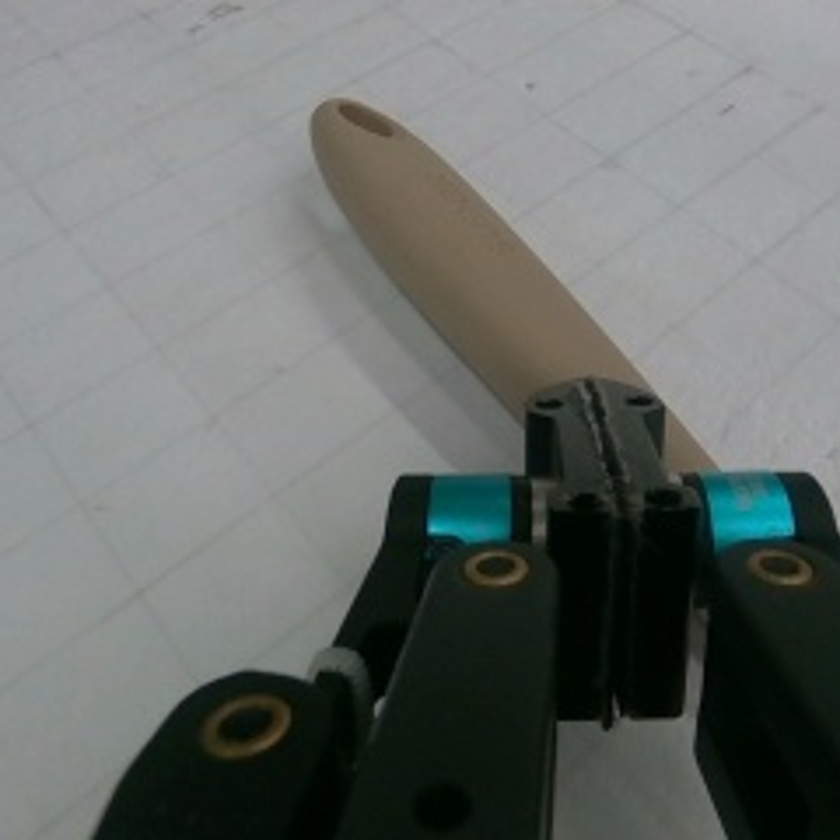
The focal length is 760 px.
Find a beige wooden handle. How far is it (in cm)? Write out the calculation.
Pixel: (446, 246)
Opposite edges: (418, 304), (507, 225)
Apparent span = √((507 - 418)² + (304 - 225)²) = 119 px
Real span ≈ 1.9 cm
Depth = focal length × real span / apparent span = 760 × 1.9 / 119 = 12.1 cm
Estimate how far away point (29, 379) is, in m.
0.13
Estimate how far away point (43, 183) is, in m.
0.16
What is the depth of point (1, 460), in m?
0.12
